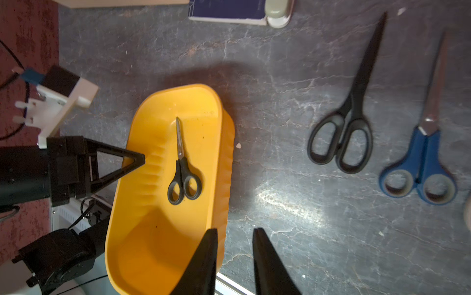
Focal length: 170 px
distance from fingertips to the heaped scissors seen at (419, 166) = 0.236 metres
tool-frame planar end effector move to the dark-handled scissors seen at (352, 105) = 0.148 metres to the right, 0.039 metres up
lens-to-dark-handled scissors seen at (352, 105) distance = 0.206 metres
